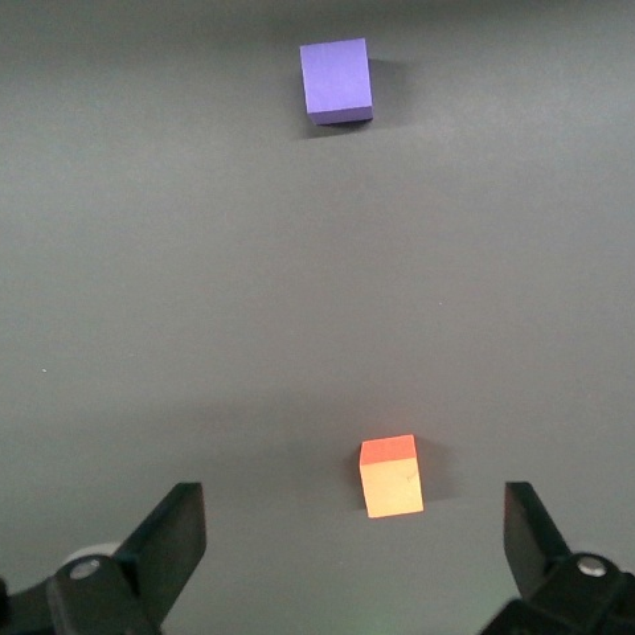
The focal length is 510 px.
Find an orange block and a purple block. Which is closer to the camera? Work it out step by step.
Orange block: pixel (390, 475), depth ~ 54.6 cm
Purple block: pixel (336, 80), depth ~ 47.5 cm
Depths: 47.5 < 54.6
Closer to the camera: purple block
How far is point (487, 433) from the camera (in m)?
0.595
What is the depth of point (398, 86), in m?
0.528
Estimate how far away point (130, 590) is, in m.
0.101
